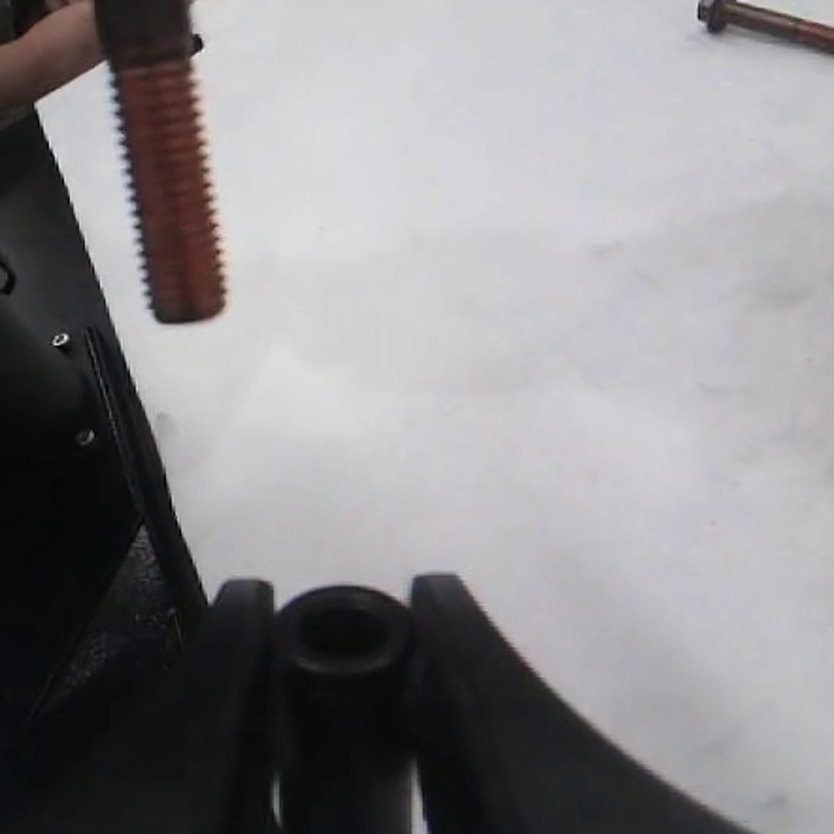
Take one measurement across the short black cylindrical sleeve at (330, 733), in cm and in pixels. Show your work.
Physical size ≈ 1.5 cm
Edges: (278, 733), (406, 733)
Size in pixels = 406 - 278 = 128 px
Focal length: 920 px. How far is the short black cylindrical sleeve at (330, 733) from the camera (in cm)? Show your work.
Distance = focal length · physical size / size in pixels = 920 · 1.5 / 128 = 10.8 cm
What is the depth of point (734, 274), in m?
0.34
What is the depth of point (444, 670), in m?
0.09
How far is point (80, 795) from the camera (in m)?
0.07
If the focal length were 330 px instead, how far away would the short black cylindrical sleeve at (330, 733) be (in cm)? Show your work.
Distance = focal length · physical size / size in pixels = 330 · 1.5 / 128 = 3.9 cm
